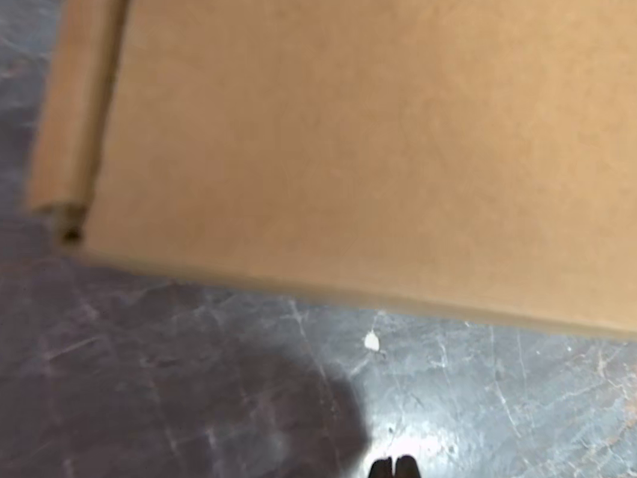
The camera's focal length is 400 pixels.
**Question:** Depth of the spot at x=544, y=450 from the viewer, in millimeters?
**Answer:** Close to 118 millimeters.

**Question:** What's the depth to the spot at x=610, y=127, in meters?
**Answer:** Estimated at 0.08 meters.

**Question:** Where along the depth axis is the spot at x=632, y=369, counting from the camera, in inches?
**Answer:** The spot at x=632, y=369 sits about 5 inches away.

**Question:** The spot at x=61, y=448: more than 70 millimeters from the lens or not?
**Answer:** Yep.

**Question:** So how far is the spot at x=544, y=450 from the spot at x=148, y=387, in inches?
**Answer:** Straight line: 5 inches.

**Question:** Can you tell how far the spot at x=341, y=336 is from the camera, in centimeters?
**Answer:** The depth is 11 centimeters.

